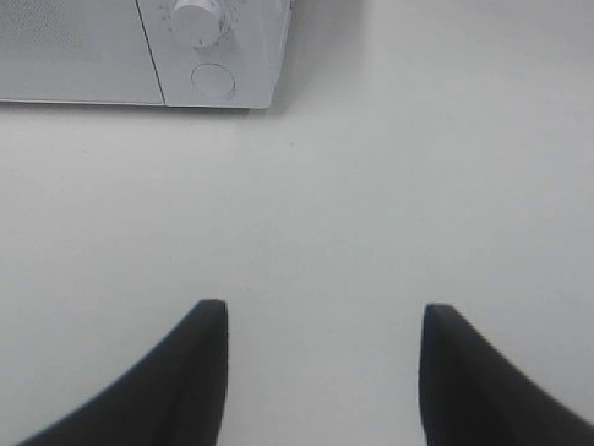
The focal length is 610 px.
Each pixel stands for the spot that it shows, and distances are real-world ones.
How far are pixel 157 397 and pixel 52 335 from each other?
36.9cm

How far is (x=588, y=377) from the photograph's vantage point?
1.231 feet

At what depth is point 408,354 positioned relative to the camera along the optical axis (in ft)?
1.29

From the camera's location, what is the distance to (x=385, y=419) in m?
0.37

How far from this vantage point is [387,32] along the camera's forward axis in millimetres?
615

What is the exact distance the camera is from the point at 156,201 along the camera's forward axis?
488 millimetres

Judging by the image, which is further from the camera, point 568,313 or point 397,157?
point 397,157

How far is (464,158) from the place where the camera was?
1.630ft

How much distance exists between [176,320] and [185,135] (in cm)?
18.3

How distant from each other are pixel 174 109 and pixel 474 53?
293 mm

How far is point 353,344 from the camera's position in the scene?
400mm

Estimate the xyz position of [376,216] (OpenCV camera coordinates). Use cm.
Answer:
(6.1, -0.5, 46.5)

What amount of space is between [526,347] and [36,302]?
32.8 centimetres

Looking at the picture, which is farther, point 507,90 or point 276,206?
point 507,90

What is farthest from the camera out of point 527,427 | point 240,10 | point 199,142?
point 199,142

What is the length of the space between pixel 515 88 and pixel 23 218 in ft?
1.41

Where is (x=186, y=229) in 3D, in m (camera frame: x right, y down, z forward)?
(-0.083, 0.005, 0.469)

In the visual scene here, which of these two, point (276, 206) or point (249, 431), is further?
point (276, 206)

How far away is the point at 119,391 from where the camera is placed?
3.39 inches

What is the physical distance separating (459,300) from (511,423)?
348mm

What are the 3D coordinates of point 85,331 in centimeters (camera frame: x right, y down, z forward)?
(-13.9, 7.1, 41.9)

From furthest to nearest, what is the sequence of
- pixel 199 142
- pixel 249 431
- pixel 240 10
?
pixel 199 142, pixel 240 10, pixel 249 431

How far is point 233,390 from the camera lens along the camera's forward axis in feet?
1.27
